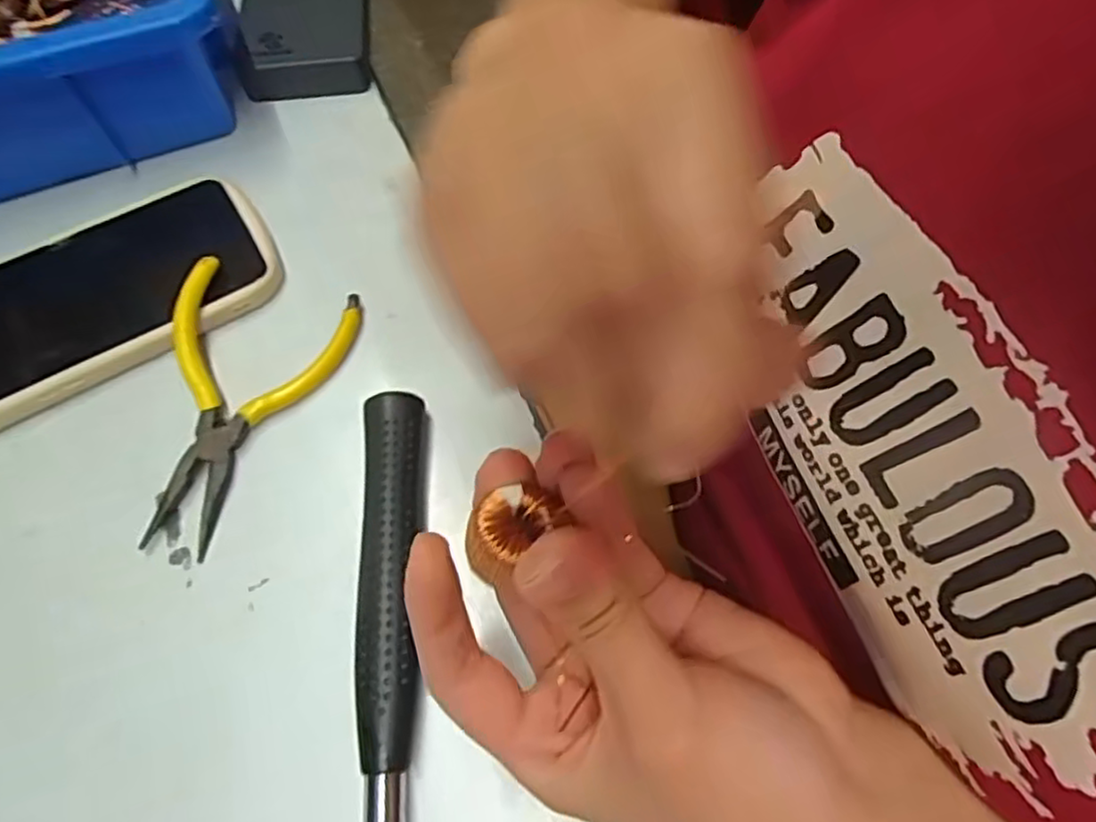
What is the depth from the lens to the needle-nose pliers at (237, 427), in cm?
28.0
